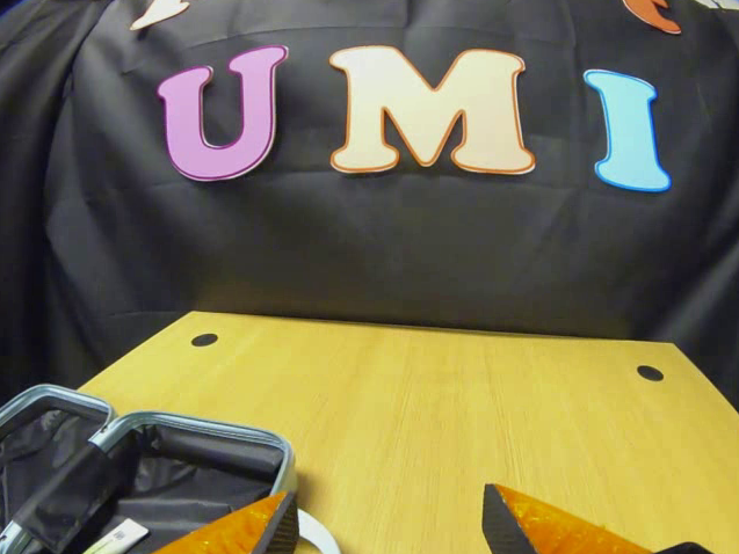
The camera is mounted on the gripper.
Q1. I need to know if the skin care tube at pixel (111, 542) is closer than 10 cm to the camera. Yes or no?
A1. no

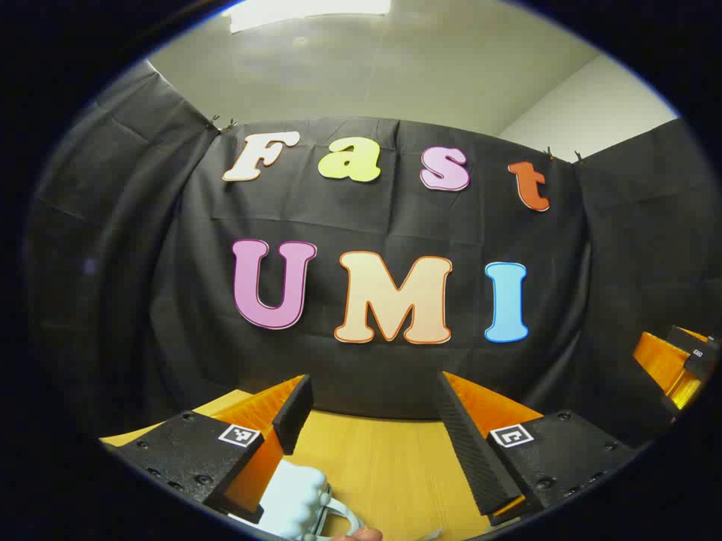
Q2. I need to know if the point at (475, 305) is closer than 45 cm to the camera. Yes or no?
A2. no

